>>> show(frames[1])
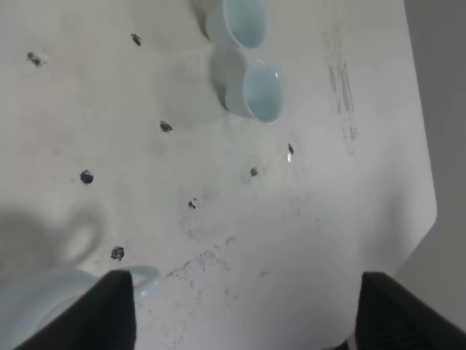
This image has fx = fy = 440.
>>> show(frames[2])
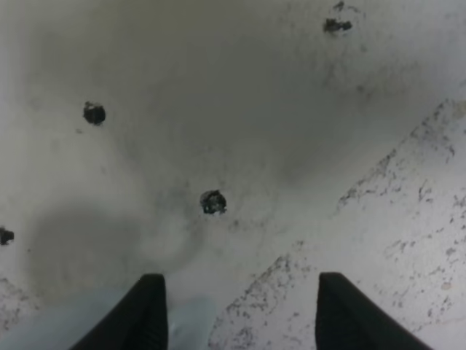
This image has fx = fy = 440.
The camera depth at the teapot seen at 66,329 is 8 inches.
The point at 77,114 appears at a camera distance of 7 inches.
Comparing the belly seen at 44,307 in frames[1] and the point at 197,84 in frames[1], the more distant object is the point at 197,84 in frames[1].
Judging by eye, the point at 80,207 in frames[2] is 8 inches from the camera.
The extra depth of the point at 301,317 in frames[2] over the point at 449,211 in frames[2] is 1 inch.
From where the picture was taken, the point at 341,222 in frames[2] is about 7 inches away.
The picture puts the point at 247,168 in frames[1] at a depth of 17 inches.
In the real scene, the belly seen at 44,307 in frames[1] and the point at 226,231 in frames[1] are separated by 8 inches, point to point.
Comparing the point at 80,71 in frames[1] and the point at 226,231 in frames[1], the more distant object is the point at 226,231 in frames[1].
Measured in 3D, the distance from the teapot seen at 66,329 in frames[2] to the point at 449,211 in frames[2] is 7 inches.
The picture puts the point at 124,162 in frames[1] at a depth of 13 inches.
